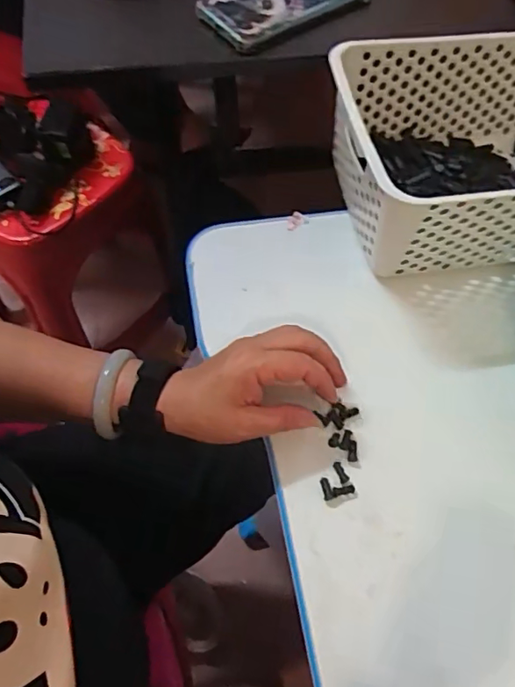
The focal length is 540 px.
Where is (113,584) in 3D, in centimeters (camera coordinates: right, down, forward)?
(-12.6, 21.0, 47.0)

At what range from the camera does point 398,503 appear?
40.8cm

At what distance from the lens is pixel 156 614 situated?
526mm

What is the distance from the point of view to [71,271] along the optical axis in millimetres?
919

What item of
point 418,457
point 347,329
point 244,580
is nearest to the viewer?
point 418,457

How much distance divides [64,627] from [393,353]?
0.318 meters

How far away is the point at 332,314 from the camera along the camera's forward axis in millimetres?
486

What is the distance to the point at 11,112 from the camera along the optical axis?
88.6 centimetres

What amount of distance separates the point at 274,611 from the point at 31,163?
86.4cm

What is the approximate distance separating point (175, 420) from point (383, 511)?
17.1 cm

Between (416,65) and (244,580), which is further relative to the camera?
(244,580)

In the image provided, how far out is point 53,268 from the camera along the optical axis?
2.992ft

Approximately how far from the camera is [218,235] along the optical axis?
53.1 centimetres

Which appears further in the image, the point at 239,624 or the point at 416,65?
the point at 239,624

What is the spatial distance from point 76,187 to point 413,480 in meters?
0.707

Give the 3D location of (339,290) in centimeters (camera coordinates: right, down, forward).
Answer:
(7.5, -4.9, 49.9)

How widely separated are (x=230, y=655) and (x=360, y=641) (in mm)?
639

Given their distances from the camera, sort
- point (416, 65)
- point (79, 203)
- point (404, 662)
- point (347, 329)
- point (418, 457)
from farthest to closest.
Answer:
point (79, 203) > point (416, 65) > point (347, 329) > point (418, 457) > point (404, 662)

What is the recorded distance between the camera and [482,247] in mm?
483

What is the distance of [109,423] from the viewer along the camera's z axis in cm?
41.3

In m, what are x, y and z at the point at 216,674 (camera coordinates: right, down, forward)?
(-0.068, 0.548, 0.887)

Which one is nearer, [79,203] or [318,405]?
[318,405]

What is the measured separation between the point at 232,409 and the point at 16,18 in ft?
3.274
